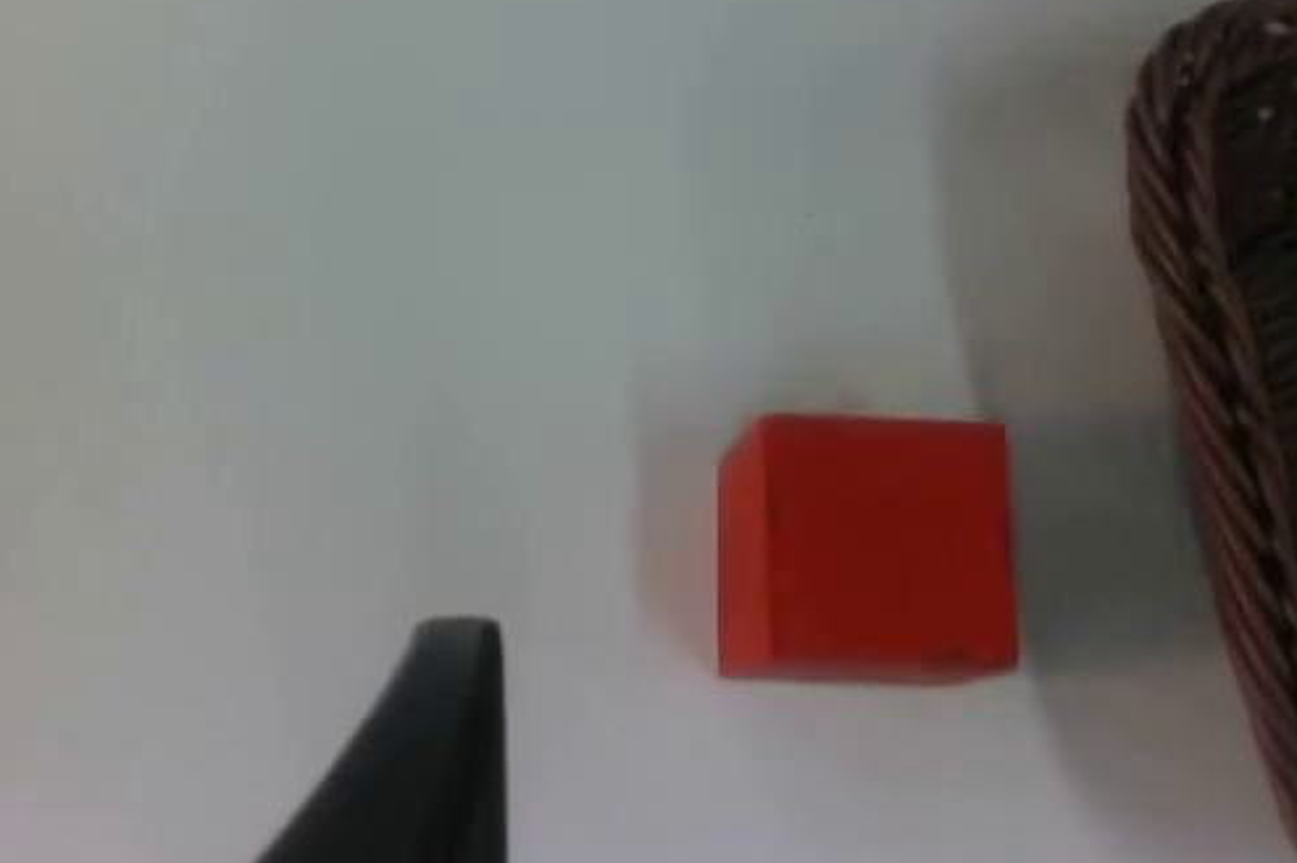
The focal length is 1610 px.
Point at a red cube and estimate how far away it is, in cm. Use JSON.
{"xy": [861, 524], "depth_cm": 31.2}
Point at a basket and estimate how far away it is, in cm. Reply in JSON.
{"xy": [1258, 109], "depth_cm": 35.4}
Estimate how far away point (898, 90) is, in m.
0.399
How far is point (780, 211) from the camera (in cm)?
38.5
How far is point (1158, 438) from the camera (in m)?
0.375
